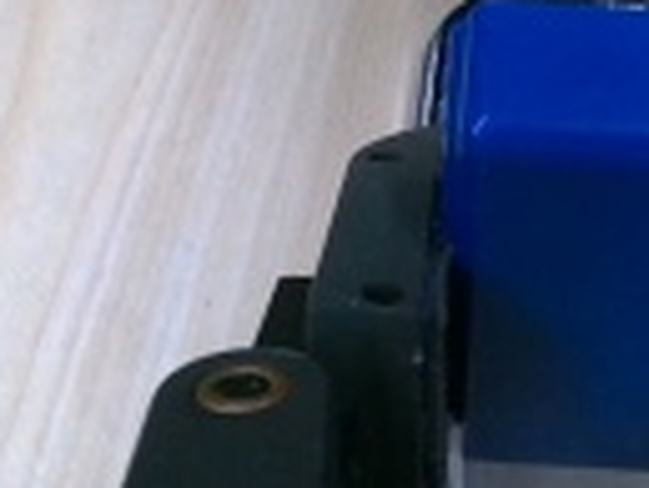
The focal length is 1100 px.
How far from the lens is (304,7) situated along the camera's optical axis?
237 mm

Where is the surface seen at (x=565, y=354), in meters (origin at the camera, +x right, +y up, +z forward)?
(0.020, -0.009, 0.088)

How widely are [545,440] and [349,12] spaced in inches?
6.07

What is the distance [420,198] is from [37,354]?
142 millimetres

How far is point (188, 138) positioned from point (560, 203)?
0.524ft

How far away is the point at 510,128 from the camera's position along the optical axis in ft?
0.24

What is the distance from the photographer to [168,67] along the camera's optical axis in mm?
236

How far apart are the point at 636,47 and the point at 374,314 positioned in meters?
0.03

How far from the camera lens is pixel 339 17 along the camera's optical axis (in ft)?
0.77

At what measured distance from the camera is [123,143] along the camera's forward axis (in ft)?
0.76

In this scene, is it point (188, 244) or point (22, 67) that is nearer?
point (188, 244)

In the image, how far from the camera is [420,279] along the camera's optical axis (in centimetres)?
7.8

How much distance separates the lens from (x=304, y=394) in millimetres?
71

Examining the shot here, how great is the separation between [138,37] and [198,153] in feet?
0.10

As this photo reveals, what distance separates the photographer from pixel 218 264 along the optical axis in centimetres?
21.6

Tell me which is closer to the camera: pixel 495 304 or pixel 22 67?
pixel 495 304

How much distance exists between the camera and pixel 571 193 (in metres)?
0.07

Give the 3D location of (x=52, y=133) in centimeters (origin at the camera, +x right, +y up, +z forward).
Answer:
(-5.4, 2.3, 23.4)

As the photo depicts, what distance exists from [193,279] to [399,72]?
0.06 meters

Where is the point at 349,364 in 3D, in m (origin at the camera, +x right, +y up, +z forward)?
(0.002, -0.008, 0.076)

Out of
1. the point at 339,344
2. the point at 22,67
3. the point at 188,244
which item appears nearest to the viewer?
the point at 339,344

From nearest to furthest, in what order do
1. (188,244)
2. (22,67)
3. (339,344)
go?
(339,344)
(188,244)
(22,67)
